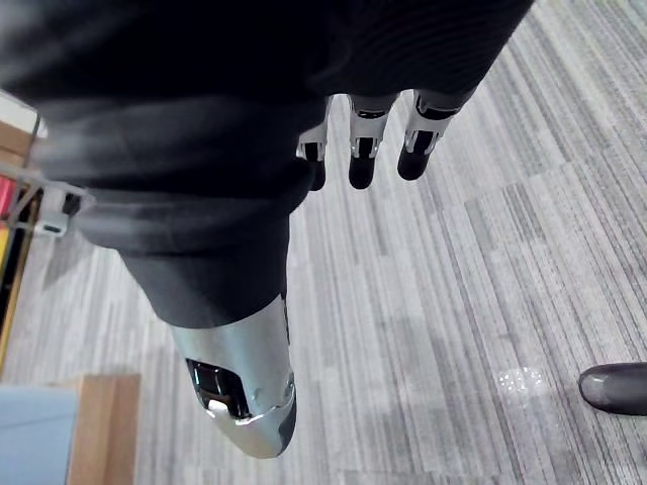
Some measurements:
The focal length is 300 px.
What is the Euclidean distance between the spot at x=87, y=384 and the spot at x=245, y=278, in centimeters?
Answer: about 129.8 centimeters
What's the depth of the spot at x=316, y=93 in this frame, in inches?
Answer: about 2.1 inches
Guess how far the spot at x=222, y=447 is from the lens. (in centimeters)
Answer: about 84.4 centimeters
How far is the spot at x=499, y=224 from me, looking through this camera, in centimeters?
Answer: about 59.2 centimeters
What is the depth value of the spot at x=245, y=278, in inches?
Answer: about 2.7 inches
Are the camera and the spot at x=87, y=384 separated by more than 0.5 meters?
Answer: yes
